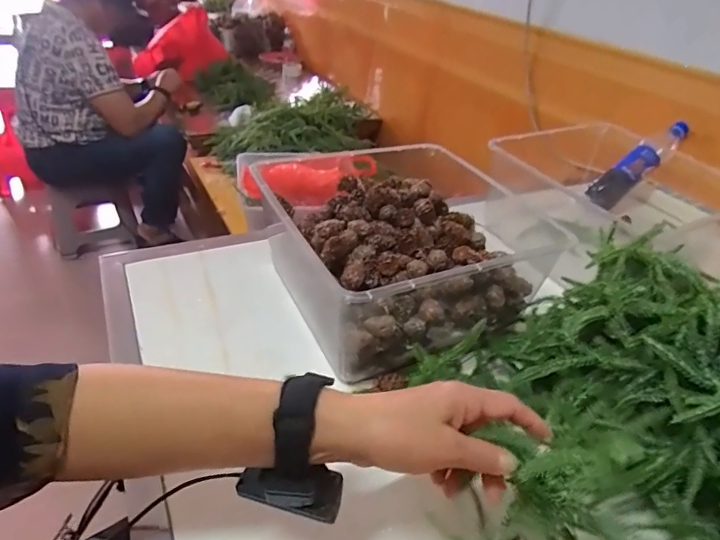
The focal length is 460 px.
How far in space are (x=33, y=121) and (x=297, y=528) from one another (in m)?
1.70

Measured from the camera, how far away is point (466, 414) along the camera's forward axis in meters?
0.32

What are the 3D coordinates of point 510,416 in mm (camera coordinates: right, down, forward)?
(108, 106, 332)

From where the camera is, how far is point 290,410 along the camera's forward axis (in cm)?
29.7

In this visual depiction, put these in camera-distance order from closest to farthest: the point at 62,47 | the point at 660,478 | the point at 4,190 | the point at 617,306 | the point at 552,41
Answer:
the point at 660,478, the point at 617,306, the point at 552,41, the point at 62,47, the point at 4,190

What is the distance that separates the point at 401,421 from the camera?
0.29 metres

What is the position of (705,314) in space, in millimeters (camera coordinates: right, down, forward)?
(303, 39, 404)

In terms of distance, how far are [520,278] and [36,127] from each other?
5.528ft

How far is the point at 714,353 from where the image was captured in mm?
400

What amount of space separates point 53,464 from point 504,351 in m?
0.42

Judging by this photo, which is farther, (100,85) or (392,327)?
(100,85)

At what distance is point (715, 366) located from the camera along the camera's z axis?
398mm

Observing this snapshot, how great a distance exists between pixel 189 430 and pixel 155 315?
0.42 meters

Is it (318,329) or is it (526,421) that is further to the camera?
(318,329)

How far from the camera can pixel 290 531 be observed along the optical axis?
37.3cm

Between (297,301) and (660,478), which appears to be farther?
(297,301)

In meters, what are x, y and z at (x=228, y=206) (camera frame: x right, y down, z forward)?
(-0.367, -0.176, 1.291)

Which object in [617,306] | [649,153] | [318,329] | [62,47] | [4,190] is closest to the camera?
[617,306]

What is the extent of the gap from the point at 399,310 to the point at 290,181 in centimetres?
74.1

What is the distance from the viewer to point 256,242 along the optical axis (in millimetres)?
714

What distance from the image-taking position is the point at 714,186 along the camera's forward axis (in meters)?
0.87

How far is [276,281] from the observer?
0.68m

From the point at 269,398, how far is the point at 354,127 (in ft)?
5.78
